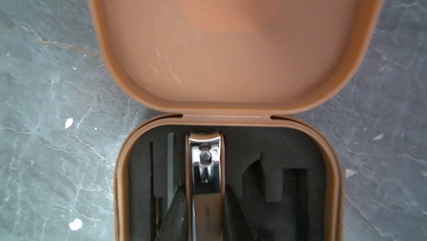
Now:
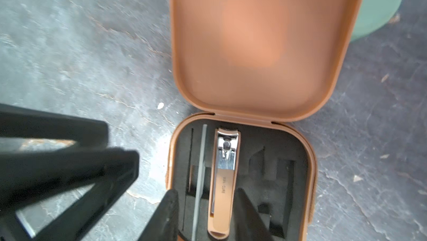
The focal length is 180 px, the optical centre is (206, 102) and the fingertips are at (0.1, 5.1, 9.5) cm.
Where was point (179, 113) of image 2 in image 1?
[98, 129]
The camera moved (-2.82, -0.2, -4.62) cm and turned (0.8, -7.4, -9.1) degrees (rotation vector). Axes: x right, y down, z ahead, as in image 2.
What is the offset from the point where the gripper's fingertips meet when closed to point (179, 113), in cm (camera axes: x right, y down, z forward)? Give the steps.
Same point in image 1: (98, 129)
Lens distortion: small
With the camera's turn undone = (98, 129) rotated by (-0.8, 7.4, 9.1) degrees = (124, 115)
Disparity in x = 124 − 179 = -55 px
Pixels from centre = 124 − 206 = -82 px
Depth = (focal length × move right − pixels from centre × move ahead) ÷ disparity = (180 × (-2.82) − (-82) × (-4.62)) ÷ (-55) = (-507.6 − 378.84) ÷ (-55) = -886.44 ÷ (-55) = 16.1 cm
Right of the camera = (x − centre x) × depth ÷ focal length = (179 − 206) × 16.1 ÷ 180 = -2.4 cm
Down from the camera = (y − centre y) × depth ÷ focal length = (113 − 102) × 16.1 ÷ 180 = 1.0 cm
Offset = (right, down, depth) − fingertips = (-2.4, 1.0, 16.1) − (0.1, 5.1, 9.5) = (-2.5, -4.1, 6.6) cm
Is that point where the fingertips would close? no
